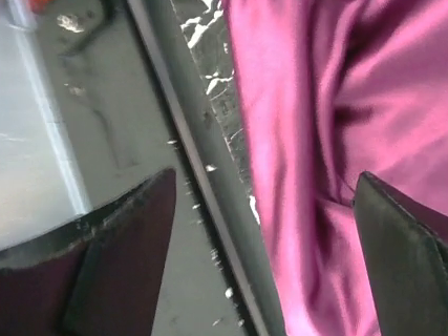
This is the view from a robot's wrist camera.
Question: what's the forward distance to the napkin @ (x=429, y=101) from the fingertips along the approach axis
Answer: 0.06 meters

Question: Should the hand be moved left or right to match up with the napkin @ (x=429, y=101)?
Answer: Right

